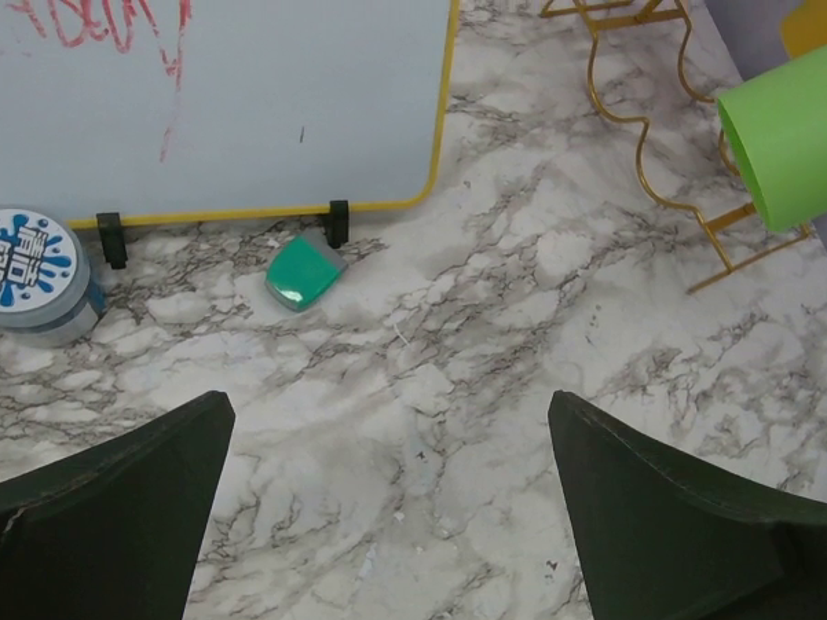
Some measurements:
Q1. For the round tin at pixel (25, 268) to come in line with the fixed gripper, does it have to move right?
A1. yes

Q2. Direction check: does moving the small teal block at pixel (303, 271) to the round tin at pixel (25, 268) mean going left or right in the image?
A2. left

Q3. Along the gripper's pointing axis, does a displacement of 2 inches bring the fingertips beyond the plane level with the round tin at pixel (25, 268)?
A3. no

